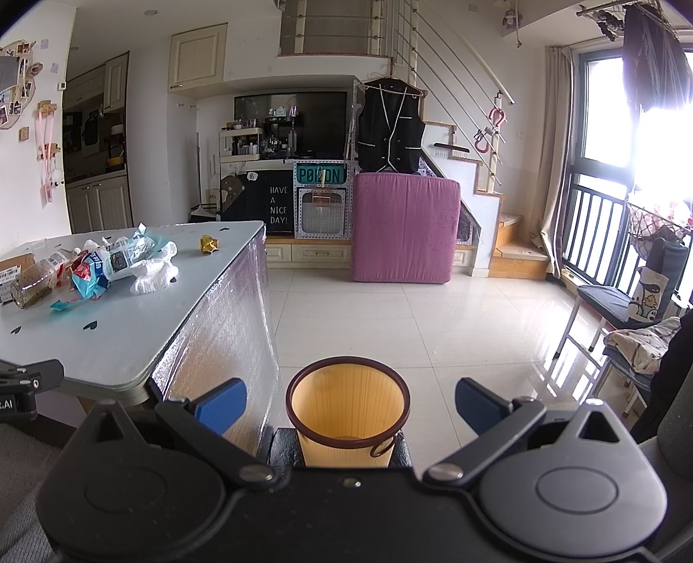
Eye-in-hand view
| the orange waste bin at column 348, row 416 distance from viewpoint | 2.6 ft |
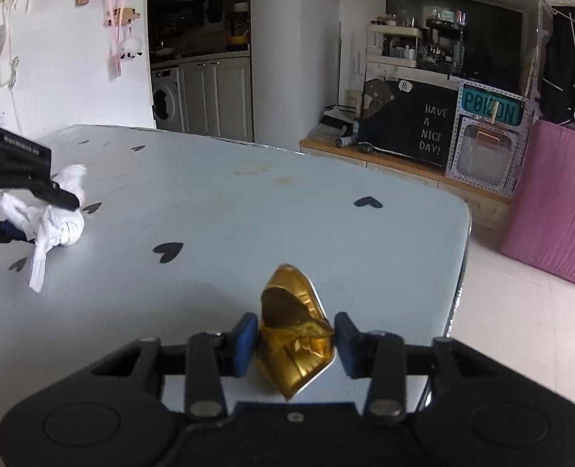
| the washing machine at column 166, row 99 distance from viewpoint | 8.5 ft |
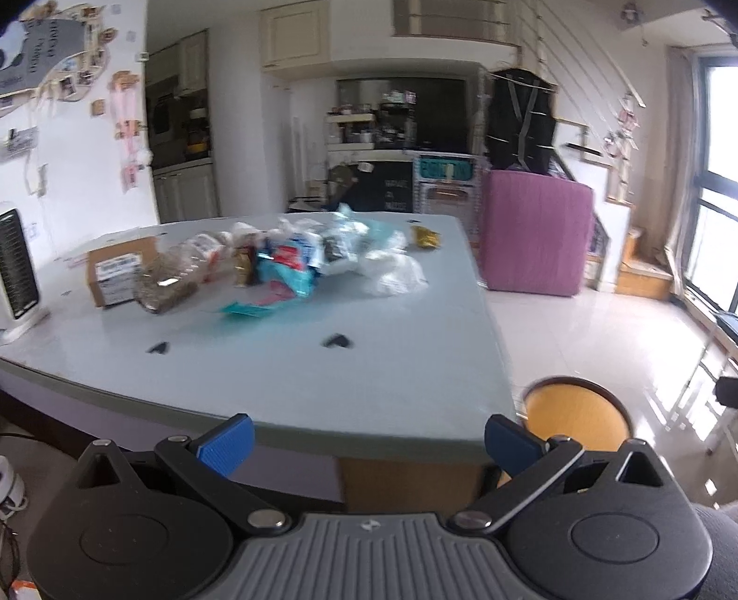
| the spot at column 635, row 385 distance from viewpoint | 4.2 ft |
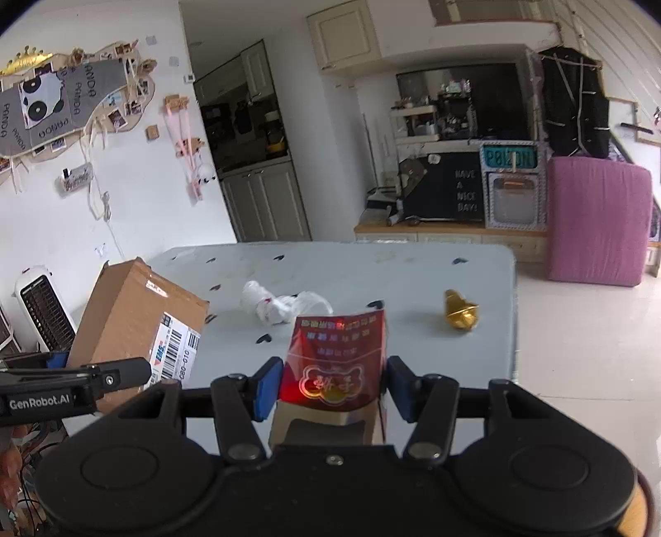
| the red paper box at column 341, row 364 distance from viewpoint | 0.4 ft |
